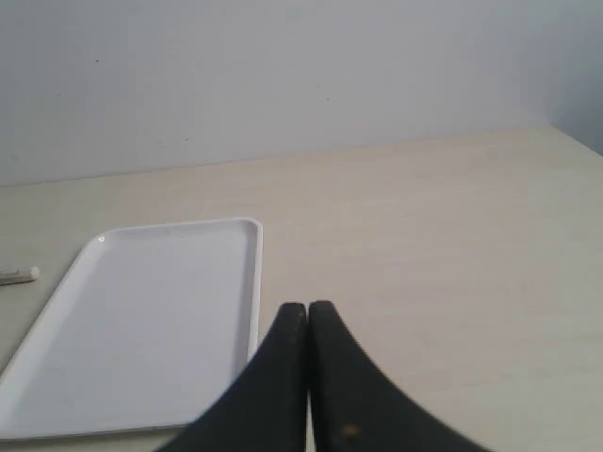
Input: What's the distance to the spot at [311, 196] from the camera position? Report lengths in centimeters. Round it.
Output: I'd estimate 58 cm.
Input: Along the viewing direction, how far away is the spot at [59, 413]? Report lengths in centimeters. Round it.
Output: 33 cm or so.
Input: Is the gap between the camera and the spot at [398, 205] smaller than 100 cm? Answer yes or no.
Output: Yes
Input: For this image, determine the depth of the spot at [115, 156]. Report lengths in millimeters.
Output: Estimated at 690 mm.
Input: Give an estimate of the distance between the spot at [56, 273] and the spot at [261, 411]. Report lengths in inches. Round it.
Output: Roughly 19 in.
